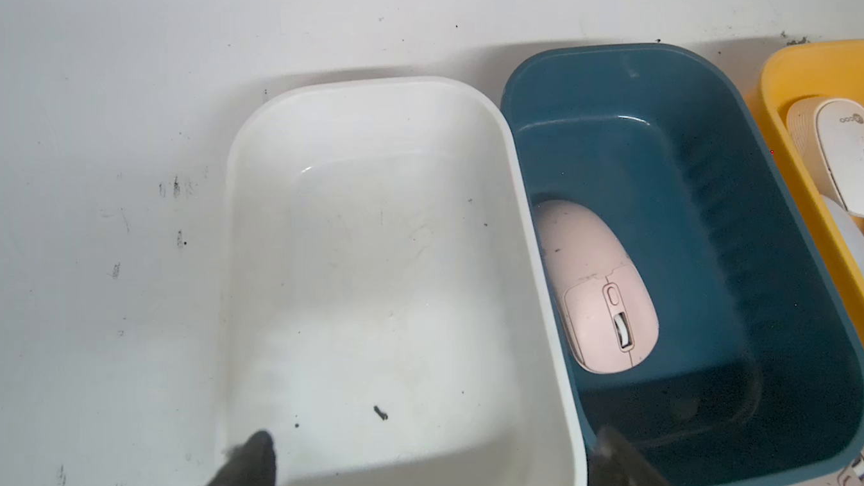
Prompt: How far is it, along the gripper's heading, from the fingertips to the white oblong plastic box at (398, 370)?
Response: Around 13 centimeters

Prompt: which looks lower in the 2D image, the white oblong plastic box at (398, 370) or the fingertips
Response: The fingertips

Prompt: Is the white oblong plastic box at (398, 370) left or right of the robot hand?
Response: Left

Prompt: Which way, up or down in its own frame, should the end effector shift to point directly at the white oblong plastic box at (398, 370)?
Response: Down

